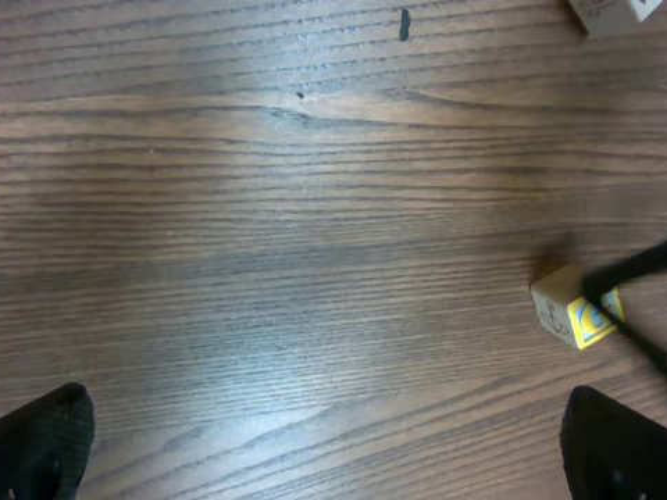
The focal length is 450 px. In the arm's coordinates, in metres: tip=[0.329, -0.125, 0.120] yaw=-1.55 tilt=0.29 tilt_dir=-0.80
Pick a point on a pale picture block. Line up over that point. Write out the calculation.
Pale picture block: pixel (571, 318)
Spot straight below the gripper: (262, 253)
Gap right in the picture ≈ 0.153 m
Gap up in the picture ≈ -0.033 m
Picture right, in the arm's axes = (cos(yaw), sin(yaw)) = (cos(-1.55), sin(-1.55)) = (0.021, -1.000)
Picture up, in the arm's axes = (-sin(yaw), cos(yaw)) = (1.000, 0.021)
Move = gap right × picture right + gap up × picture up = 0.153 × (0.021, -1.000) + (-0.033) × (1.000, 0.021) = (-0.030, -0.154) m
New position = tip + move = (0.329, -0.125) + (-0.030, -0.154) = (0.299, -0.279) m
Length of the move = √((-0.030)² + (-0.154)²) = 0.157 m
Lined up before moving (within 0.02 m)? 0.157 ≥ 0.02, so no
